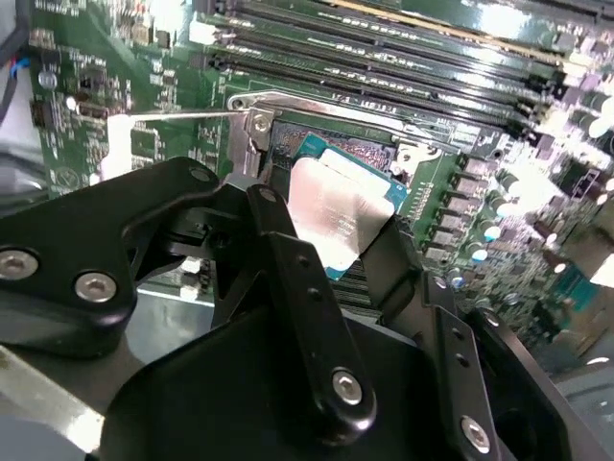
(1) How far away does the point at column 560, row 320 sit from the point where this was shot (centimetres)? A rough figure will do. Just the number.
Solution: 21
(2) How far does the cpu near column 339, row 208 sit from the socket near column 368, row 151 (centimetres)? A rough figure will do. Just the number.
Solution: 5
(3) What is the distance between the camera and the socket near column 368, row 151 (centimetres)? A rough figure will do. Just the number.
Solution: 18
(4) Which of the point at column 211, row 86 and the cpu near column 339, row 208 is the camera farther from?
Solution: point at column 211, row 86
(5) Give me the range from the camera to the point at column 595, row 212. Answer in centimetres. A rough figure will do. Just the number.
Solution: 20
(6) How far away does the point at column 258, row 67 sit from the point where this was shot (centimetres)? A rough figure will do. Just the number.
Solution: 17
